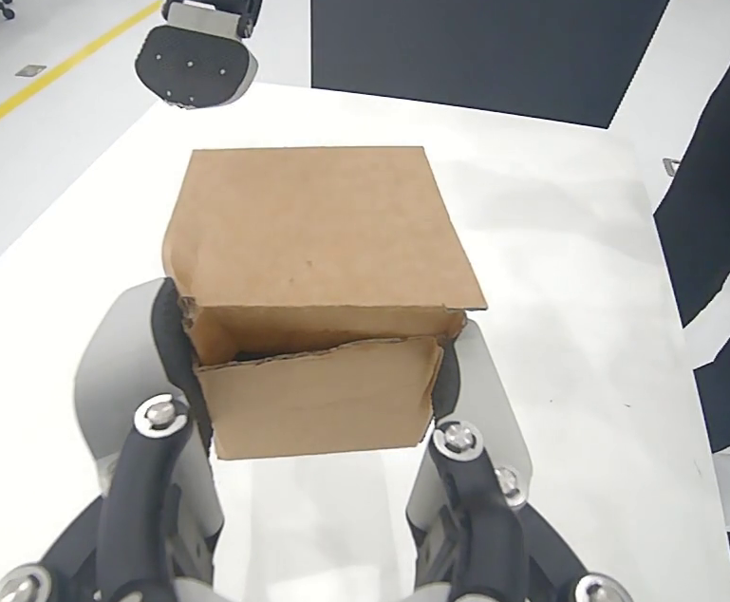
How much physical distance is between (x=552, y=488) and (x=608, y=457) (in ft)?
0.157

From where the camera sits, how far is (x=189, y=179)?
0.143 metres

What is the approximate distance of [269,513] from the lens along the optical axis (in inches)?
10.48

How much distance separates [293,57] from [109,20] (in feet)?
4.054

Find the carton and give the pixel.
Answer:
(309, 274)

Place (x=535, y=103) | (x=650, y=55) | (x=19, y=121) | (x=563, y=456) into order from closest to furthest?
(x=563, y=456), (x=535, y=103), (x=19, y=121), (x=650, y=55)

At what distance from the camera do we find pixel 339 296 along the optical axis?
0.109m

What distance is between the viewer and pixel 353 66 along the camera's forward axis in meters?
1.160

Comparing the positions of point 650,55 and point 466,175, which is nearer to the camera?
point 466,175

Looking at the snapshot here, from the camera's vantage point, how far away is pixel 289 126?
1.828 feet

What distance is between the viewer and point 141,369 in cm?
8.7

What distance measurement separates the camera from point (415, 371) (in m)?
0.126

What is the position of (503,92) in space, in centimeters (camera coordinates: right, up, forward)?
(32.7, 49.5, 113.8)

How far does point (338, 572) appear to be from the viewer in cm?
24.8

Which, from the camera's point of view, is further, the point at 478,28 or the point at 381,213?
the point at 478,28

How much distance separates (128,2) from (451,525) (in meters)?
3.679

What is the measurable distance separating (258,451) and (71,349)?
274 mm

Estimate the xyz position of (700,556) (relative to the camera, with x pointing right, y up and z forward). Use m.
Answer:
(0.198, -0.150, 0.268)
